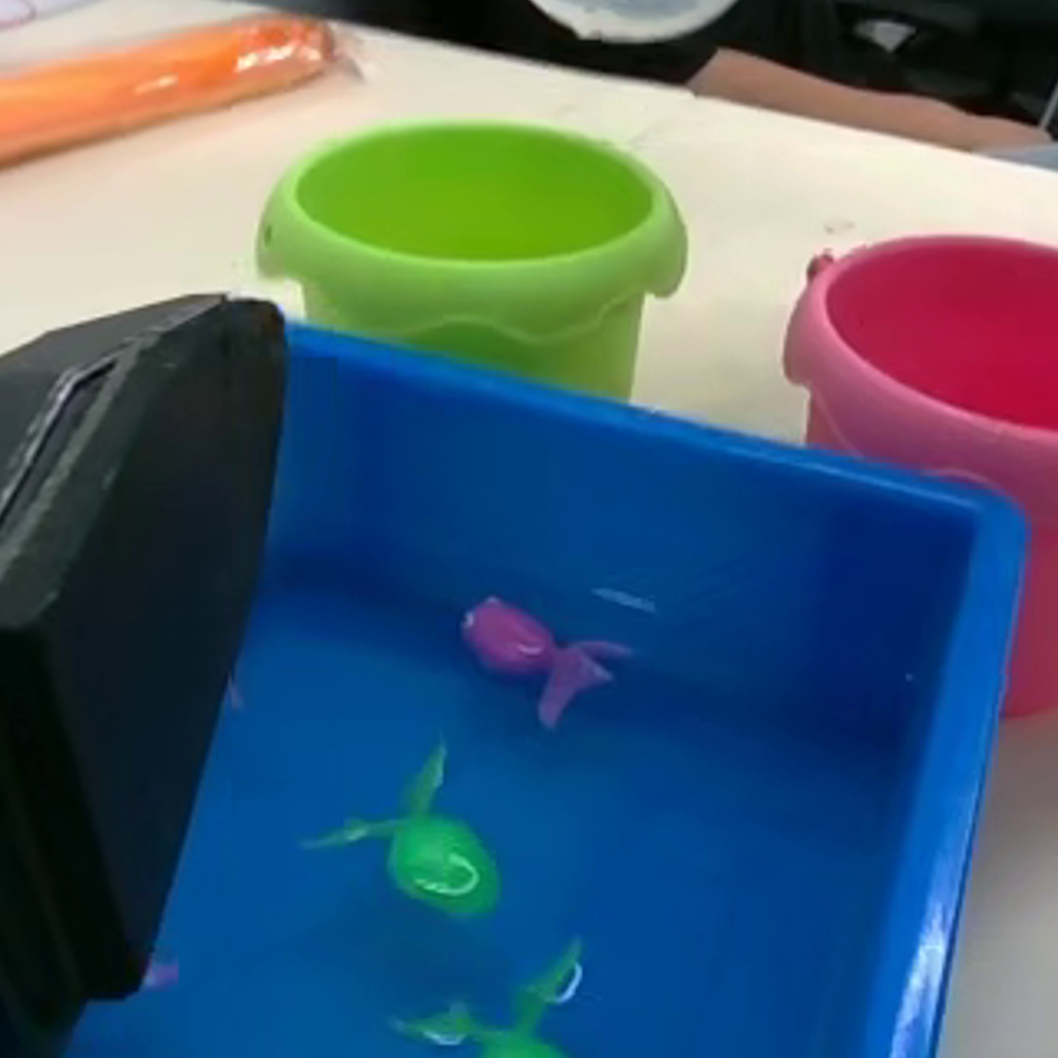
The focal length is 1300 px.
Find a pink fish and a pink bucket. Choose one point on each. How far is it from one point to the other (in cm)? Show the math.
Pink fish: pixel (504, 639), depth ≈ 32.1 cm
Pink bucket: pixel (990, 362), depth ≈ 37.0 cm
Offset in the image plane ≈ 15.2 cm
Depth offset = 37.0 − 32.1 = 4.9 cm
Straight-line distance = √(offset in the image plane² + depth offset²) = √(15.2² + 4.9²) = 16.0 cm
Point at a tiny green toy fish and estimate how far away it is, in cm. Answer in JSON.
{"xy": [438, 857], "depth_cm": 26.6}
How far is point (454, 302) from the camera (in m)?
0.319
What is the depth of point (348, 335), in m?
0.325
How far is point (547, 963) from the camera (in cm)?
24.6
